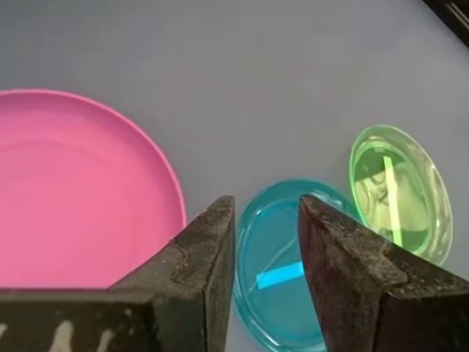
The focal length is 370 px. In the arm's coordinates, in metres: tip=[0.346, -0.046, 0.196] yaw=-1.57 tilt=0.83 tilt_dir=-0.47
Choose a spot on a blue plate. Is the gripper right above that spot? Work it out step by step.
Blue plate: at (274, 304)
Spot straight below the gripper: (133, 265)
Gap right in the picture: about 0.113 m
Gap up in the picture: about -0.026 m
Picture right, in the arm's axes = (cos(yaw), sin(yaw)) = (cos(-1.57), sin(-1.57)) = (0.001, -1.000)
Picture up, in the arm's axes = (-sin(yaw), cos(yaw)) = (1.000, 0.001)
Move = gap right * picture right + gap up * picture up = 0.113 * (0.001, -1.000) + (-0.026) * (1.000, 0.001) = (-0.026, -0.113) m
New position = tip + move = (0.346, -0.046) + (-0.026, -0.113) = (0.320, -0.159) m
Distance to move = sqrt((-0.026)^2 + (-0.113)^2) = 0.116 m
Lined up (within 0.02 m)? 0.116 >= 0.02, so no
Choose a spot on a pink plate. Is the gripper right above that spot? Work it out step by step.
Pink plate: at (23, 197)
Spot straight below the gripper: (133, 265)
Gap right in the picture: about -0.078 m
Gap up in the picture: about 0.040 m
Picture right, in the arm's axes = (cos(yaw), sin(yaw)) = (cos(-1.57), sin(-1.57)) = (0.001, -1.000)
Picture up, in the arm's axes = (-sin(yaw), cos(yaw)) = (1.000, 0.001)
Move = gap right * picture right + gap up * picture up = -0.078 * (0.001, -1.000) + 0.040 * (1.000, 0.001) = (0.040, 0.078) m
New position = tip + move = (0.346, -0.046) + (0.040, 0.078) = (0.386, 0.032) m
Distance to move = sqrt(0.040^2 + 0.078^2) = 0.088 m
Lined up (within 0.02 m)? 0.088 >= 0.02, so no
